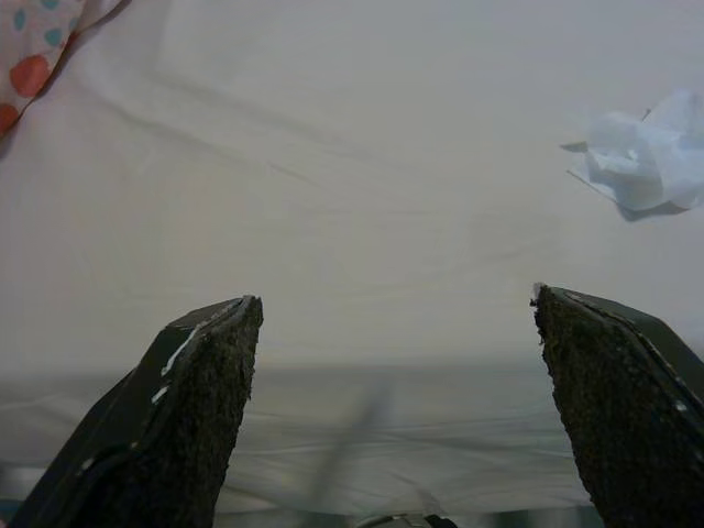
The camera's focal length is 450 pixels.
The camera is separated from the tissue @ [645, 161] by 22.7cm.
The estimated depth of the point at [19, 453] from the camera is 24.3cm.
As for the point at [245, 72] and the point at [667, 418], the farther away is the point at [245, 72].
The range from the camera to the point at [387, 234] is 22.5cm.
